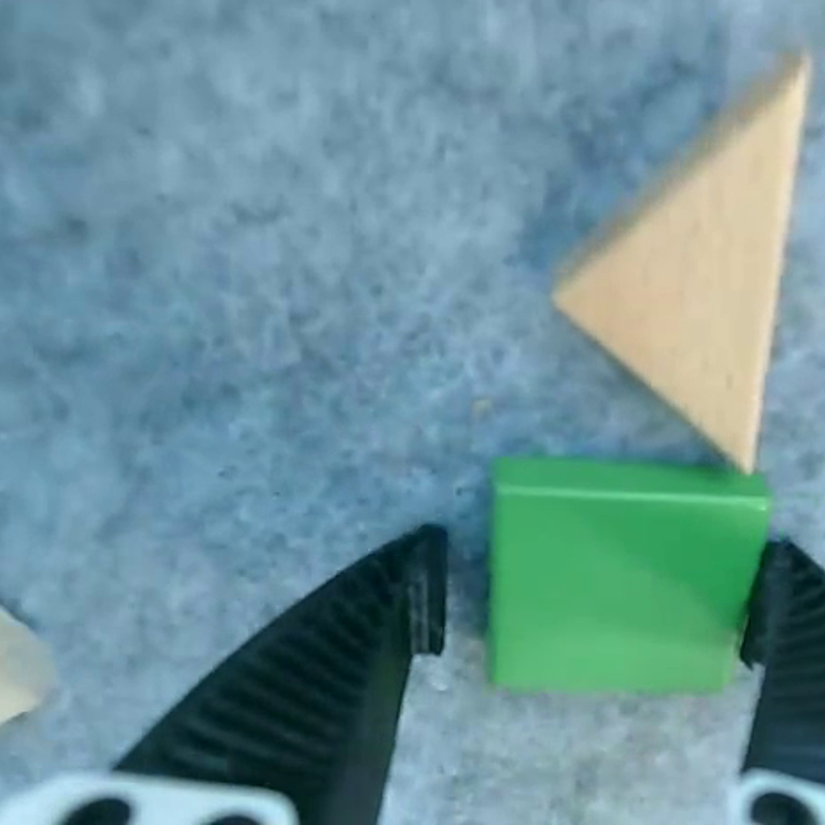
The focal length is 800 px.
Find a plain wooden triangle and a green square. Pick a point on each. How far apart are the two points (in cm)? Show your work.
Plain wooden triangle: pixel (703, 285), depth ≈ 7.9 cm
Green square: pixel (624, 574), depth ≈ 10.4 cm
Difference in the image plane ≈ 3.4 cm
Depth difference = 10.4 - 7.9 = 2.5 cm
Total distance = sqrt(difference in the image plane^2 + depth difference^2) = sqrt(3.4^2 + 2.5^2) = 4.2 cm
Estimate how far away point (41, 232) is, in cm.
8.9
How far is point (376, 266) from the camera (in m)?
0.090
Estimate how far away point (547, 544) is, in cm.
10.2
